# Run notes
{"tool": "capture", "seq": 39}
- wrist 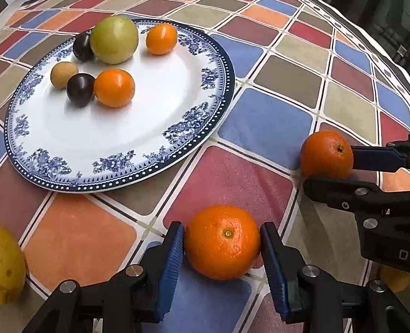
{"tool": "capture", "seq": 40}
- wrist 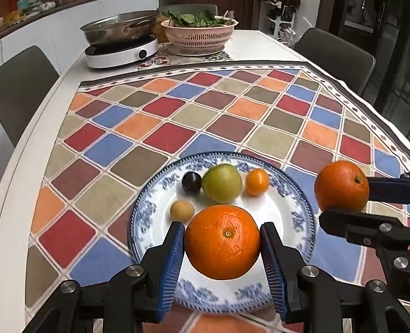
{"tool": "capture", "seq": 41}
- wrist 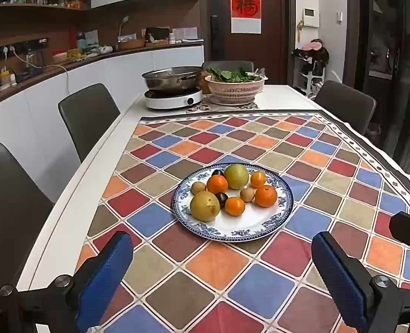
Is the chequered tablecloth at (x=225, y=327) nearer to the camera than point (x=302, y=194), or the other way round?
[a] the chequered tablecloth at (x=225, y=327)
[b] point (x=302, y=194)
[a] the chequered tablecloth at (x=225, y=327)
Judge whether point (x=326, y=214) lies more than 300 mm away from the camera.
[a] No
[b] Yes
[b] Yes
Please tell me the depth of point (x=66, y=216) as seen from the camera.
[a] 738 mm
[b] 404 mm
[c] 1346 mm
[b] 404 mm
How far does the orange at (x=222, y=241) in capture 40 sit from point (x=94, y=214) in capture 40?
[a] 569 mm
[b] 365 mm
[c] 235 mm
[c] 235 mm
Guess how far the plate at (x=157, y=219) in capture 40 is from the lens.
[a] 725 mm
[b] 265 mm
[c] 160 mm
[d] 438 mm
[b] 265 mm
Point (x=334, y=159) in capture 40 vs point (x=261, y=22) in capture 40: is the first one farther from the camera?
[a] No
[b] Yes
[a] No
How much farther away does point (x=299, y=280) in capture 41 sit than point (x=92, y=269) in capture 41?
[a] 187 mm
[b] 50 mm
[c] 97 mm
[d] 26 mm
[a] 187 mm
